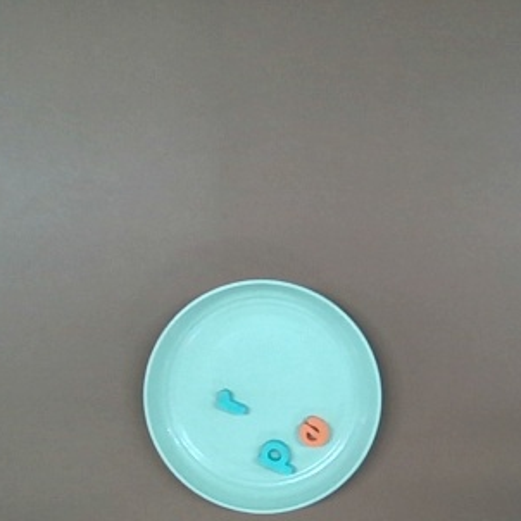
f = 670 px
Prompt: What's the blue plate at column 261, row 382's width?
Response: 19.9 cm

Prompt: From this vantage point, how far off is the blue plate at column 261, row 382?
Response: 57.7 cm

